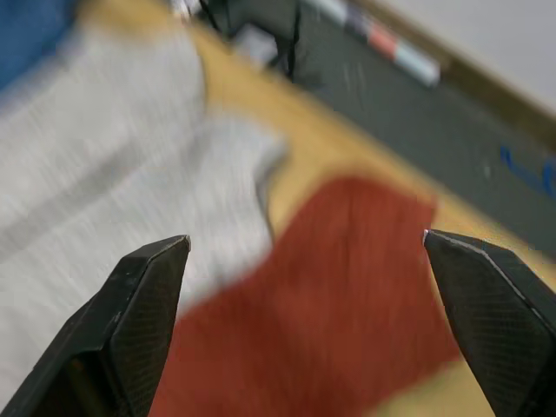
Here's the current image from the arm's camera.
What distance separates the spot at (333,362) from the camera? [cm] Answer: 16.0
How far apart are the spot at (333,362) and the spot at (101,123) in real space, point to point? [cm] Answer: 18.7
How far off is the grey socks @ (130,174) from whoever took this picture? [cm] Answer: 19.1
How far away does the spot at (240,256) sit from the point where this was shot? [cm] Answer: 17.4
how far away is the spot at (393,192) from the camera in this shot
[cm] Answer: 18.7
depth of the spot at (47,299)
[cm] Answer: 16.6
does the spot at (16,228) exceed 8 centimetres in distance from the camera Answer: Yes
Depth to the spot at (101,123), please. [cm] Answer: 20.4
